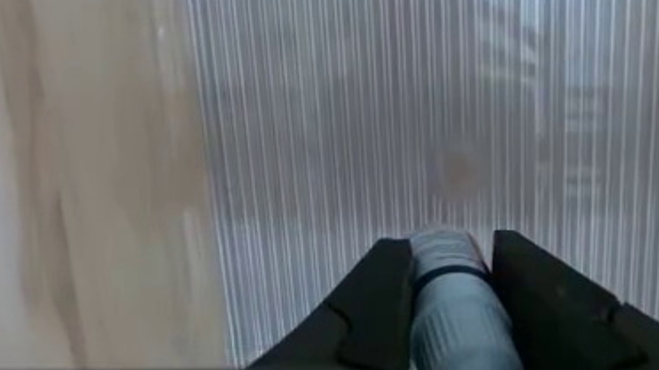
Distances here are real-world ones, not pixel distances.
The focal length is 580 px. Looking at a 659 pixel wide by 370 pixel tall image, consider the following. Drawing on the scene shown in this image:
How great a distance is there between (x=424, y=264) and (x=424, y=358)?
0.020 m

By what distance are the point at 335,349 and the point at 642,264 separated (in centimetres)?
9.3

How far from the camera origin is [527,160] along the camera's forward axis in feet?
0.394

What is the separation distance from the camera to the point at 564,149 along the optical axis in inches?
4.68

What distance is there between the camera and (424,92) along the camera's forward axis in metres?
0.118

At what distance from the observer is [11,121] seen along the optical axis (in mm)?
127

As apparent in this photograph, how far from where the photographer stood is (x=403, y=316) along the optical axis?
0.238 feet

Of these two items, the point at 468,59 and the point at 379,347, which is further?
the point at 468,59

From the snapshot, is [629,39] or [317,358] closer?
[317,358]

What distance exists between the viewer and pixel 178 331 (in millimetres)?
139

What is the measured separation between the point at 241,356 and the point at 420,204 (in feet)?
0.182

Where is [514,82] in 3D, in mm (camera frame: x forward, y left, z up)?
(116, -39, 21)

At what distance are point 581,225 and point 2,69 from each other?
12.7 centimetres

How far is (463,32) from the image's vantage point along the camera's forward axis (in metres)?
0.114

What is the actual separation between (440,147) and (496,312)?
4.7cm

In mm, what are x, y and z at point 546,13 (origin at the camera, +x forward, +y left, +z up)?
(111, -44, 35)

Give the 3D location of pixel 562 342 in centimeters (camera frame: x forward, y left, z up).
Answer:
(6.8, -2.8, -1.9)

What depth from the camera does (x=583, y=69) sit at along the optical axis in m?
0.114

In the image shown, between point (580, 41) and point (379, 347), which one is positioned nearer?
point (379, 347)

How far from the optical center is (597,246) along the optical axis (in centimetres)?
12.4
